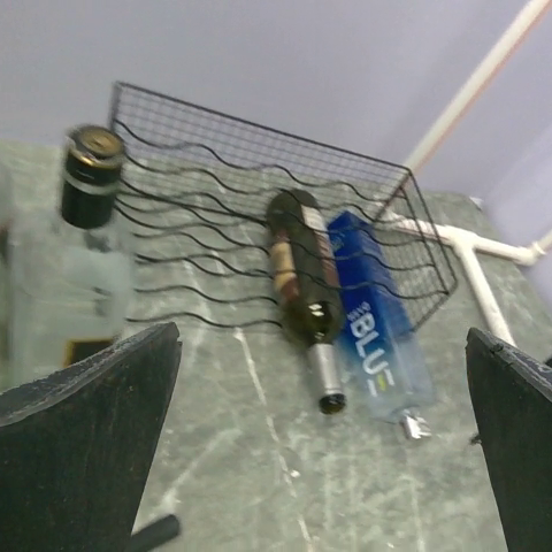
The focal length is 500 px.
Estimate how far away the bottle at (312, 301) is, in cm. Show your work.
Real span ≈ 6.6 cm
Edge pixels: (280, 308), (338, 296)
Span in pixels = √((338 - 280)² + (308 - 296)²) = 59 px
Depth = focal length × real span / span in pixels = 500 × 6.6 / 59 = 55.9 cm
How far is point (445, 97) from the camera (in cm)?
79.9
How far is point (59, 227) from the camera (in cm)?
27.4
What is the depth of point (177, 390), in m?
0.484
